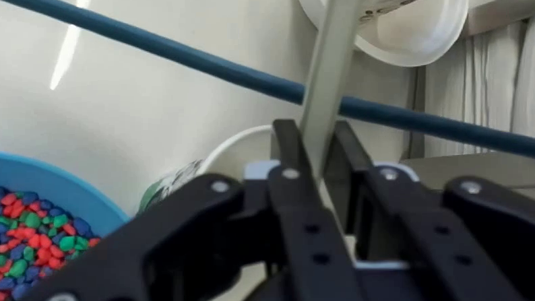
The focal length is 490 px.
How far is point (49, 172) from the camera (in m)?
0.210
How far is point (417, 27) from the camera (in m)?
0.380
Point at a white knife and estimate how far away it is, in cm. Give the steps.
Position in the image: (330, 62)
Opposite edges: (309, 69), (345, 77)
Size in the image = sqrt((345 - 309)**2 + (77 - 69)**2) = 37 px
Real size ~ 1.1 cm
Distance from the camera = focal length * real size / size in the image = 490 * 1.1 / 37 = 14.6 cm
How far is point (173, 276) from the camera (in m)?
0.119
